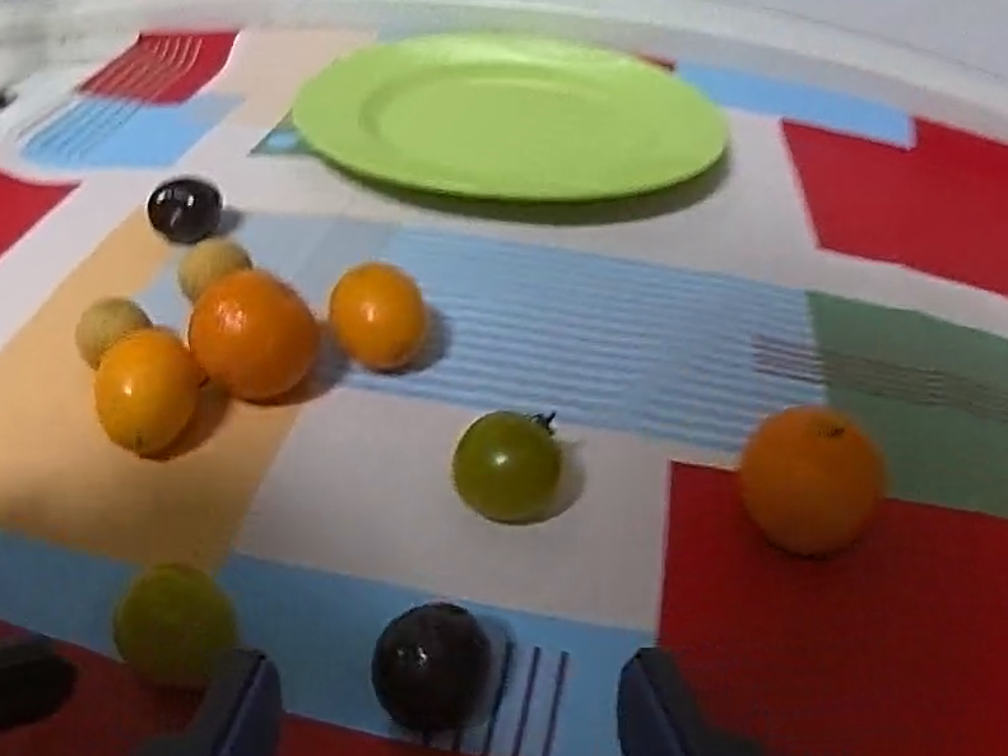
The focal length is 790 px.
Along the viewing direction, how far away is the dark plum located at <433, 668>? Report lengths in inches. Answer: I'd say 6.1 inches.
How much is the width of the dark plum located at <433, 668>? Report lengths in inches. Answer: Approximately 1.0 inches.
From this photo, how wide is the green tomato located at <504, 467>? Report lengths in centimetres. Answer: About 3.0 centimetres, judging by the image.
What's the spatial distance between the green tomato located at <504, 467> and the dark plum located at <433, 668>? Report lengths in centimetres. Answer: Around 6.0 centimetres.
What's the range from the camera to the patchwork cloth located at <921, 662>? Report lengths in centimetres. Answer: The patchwork cloth located at <921, 662> sits about 17.6 centimetres away.
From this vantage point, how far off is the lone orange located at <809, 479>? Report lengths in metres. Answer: That's 0.183 metres.
